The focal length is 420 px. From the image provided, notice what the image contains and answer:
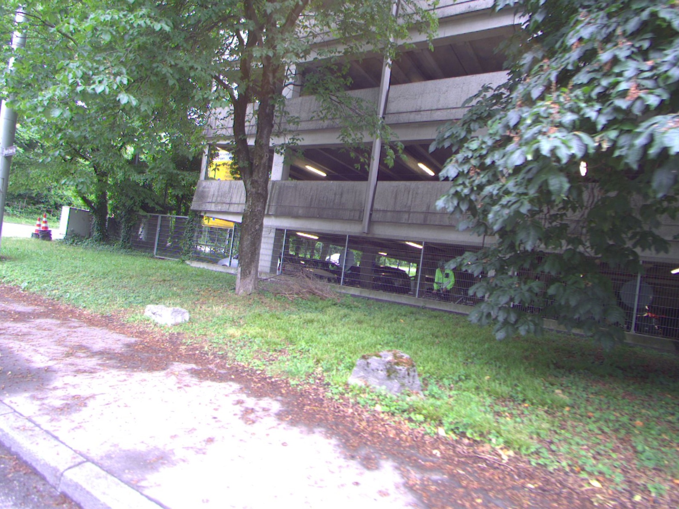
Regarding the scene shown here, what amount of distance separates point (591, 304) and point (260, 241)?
646cm

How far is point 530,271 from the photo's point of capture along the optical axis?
202 inches

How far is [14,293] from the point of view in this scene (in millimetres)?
7813

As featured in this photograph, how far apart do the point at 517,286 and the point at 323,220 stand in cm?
937

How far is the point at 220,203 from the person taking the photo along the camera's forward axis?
16219mm

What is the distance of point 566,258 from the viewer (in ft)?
15.2

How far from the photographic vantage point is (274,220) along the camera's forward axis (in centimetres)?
1490

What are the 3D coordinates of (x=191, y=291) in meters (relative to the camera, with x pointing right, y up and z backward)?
(-3.28, -0.78, -9.30)

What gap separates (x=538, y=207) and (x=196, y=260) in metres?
15.5

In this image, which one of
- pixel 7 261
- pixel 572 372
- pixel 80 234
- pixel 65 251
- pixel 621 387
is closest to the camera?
pixel 621 387

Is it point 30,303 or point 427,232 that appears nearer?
point 30,303

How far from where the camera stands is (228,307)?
8.00m

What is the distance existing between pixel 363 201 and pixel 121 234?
12.9m

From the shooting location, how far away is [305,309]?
841 cm

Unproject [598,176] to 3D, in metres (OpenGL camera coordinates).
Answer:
(1.93, 0.56, -3.12)

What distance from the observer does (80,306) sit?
713 centimetres

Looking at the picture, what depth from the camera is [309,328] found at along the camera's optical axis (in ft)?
22.2

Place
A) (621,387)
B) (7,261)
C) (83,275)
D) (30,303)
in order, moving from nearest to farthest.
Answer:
(621,387), (30,303), (83,275), (7,261)

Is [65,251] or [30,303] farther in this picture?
[65,251]

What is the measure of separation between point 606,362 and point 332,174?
16219 millimetres

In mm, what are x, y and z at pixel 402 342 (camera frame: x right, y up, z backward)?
(900, -1221, -5955)

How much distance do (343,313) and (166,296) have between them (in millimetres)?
3605

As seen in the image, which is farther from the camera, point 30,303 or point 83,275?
point 83,275
